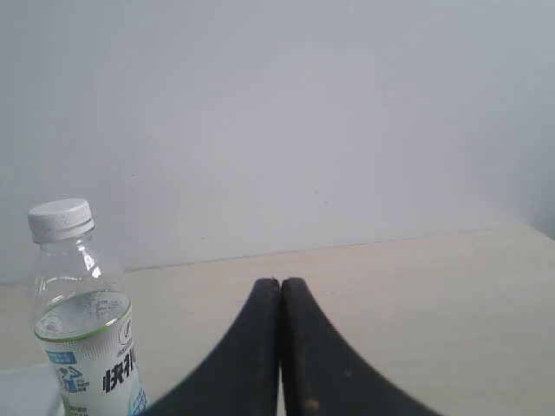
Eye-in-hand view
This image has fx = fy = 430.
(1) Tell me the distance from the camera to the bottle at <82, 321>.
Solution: About 308 millimeters from the camera.
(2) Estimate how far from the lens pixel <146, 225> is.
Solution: 689 millimeters, roughly.
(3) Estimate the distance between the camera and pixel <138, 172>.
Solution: It's about 657 millimeters away.
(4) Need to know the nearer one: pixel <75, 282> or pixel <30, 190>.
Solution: Pixel <75, 282>, it seems.
